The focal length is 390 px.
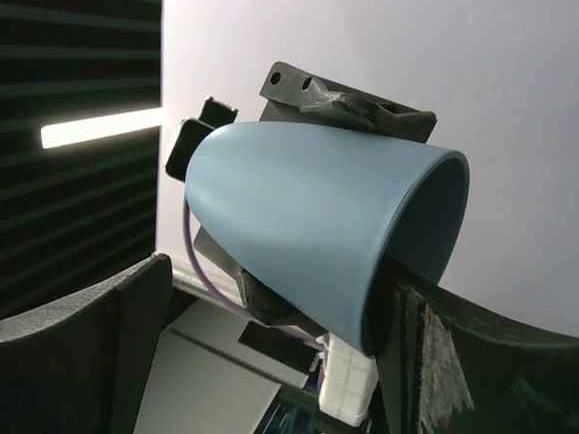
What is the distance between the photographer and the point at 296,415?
3038 mm

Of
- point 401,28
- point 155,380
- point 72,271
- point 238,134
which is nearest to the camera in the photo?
point 238,134

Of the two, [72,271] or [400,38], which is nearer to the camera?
[400,38]

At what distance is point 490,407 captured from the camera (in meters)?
0.064

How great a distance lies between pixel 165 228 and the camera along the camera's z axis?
2.966 ft

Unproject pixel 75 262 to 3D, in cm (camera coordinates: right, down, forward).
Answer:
(-125.0, 26.4, 226.8)

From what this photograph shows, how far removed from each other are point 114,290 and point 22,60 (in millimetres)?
2026

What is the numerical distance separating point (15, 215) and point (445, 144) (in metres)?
1.984

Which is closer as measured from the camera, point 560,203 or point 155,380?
point 560,203

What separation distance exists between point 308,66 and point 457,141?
266mm

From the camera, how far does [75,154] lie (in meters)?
2.036

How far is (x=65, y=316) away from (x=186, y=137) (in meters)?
0.191

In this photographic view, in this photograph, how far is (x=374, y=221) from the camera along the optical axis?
0.348ft

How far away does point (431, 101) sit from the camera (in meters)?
0.588

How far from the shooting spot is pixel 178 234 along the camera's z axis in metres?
0.893

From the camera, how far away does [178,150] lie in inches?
10.18

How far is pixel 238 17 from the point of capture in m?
0.656

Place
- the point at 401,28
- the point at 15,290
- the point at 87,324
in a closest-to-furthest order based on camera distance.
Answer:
1. the point at 87,324
2. the point at 401,28
3. the point at 15,290

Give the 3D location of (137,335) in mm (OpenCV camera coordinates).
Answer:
(-44, 34, 111)

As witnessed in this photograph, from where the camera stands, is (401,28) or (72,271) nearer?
(401,28)

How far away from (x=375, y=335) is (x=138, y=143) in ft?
8.292

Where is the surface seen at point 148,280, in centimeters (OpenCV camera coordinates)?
(-4.4, 2.0, 12.2)

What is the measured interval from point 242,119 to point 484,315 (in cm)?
68.3
